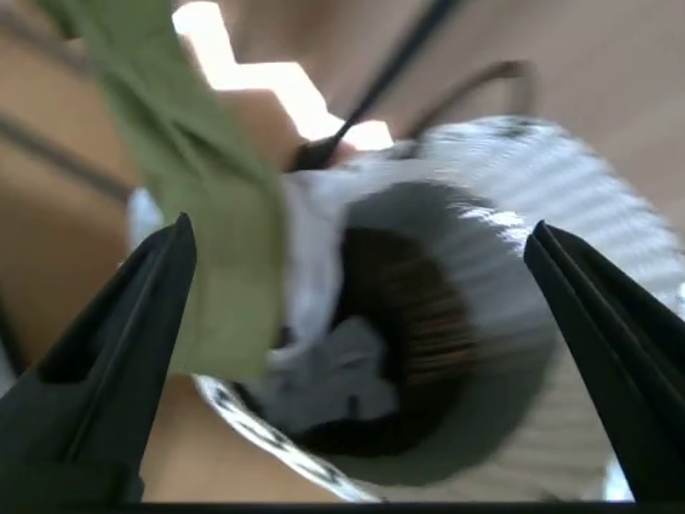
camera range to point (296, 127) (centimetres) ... 87
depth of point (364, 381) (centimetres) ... 73
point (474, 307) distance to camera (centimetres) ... 72
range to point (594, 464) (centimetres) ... 38
